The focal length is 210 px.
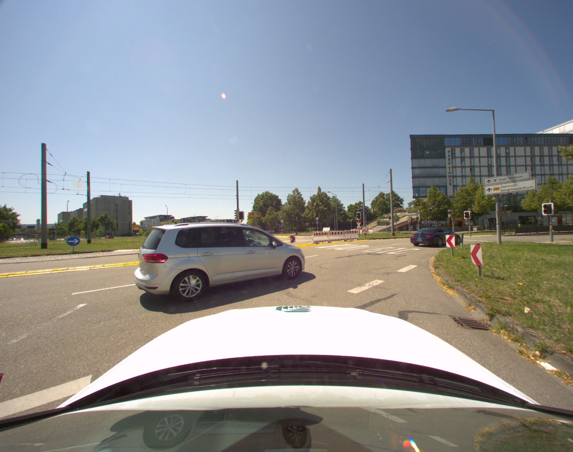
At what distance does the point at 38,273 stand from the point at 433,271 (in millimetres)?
13268

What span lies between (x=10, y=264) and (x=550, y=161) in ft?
366

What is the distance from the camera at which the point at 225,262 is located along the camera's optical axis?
5.00 meters

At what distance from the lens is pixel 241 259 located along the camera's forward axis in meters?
5.26

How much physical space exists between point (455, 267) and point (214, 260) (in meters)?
6.60

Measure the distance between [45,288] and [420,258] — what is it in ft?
41.6

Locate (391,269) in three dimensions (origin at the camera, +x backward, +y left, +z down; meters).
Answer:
(-7.31, -3.44, 1.50)

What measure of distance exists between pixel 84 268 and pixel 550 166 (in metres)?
108

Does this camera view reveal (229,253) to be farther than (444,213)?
No

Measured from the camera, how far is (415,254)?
10994mm

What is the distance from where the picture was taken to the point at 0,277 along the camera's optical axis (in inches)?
275

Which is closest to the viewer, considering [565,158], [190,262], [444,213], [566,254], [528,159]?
[190,262]

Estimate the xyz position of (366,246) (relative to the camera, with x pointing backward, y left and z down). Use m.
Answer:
(-16.00, -5.64, 1.58)

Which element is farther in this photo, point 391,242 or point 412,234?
point 391,242

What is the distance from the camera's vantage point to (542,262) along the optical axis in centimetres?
727

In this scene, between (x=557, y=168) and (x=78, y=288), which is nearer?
(x=78, y=288)

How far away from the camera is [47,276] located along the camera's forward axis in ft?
23.0

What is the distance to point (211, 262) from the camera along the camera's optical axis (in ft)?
15.6

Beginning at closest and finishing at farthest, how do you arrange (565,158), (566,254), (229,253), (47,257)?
(229,253)
(566,254)
(47,257)
(565,158)

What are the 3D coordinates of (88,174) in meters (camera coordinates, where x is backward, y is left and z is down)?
(-26.01, 24.47, -6.06)

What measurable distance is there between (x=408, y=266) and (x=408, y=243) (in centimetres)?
879

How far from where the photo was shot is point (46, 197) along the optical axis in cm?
1793

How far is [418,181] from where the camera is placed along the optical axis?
64.5m
